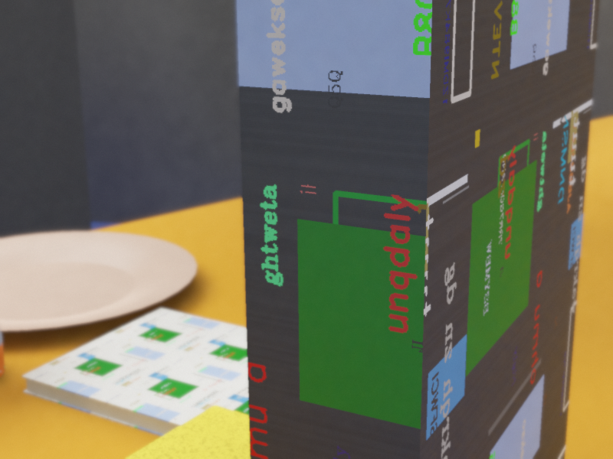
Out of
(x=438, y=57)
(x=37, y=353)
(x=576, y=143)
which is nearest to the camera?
(x=438, y=57)

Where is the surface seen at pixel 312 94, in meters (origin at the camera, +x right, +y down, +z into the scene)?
(0.002, -0.039, 0.265)

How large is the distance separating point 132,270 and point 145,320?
5.48 inches

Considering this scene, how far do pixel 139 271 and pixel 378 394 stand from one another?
1.817 ft

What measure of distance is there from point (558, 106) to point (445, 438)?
153mm

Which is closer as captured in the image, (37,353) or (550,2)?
(550,2)

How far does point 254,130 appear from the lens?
0.277m

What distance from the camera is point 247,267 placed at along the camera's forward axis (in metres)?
0.291

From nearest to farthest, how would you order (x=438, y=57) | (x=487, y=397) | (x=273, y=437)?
(x=438, y=57)
(x=273, y=437)
(x=487, y=397)

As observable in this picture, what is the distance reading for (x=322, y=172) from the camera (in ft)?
0.884

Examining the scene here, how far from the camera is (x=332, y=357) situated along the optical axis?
0.284 metres

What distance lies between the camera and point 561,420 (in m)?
0.464

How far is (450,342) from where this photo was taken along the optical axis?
0.291m

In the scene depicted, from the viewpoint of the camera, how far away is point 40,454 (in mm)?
520

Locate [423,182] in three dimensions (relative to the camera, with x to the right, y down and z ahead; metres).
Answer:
(0.032, -0.013, 0.255)

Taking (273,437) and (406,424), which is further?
(273,437)

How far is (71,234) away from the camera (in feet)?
2.891

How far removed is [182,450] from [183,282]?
0.311 m

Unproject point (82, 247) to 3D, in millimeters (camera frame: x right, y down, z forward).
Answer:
(-208, 17, 860)

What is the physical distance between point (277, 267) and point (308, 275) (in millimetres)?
11

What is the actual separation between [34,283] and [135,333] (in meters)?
0.170

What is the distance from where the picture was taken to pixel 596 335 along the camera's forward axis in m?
0.676
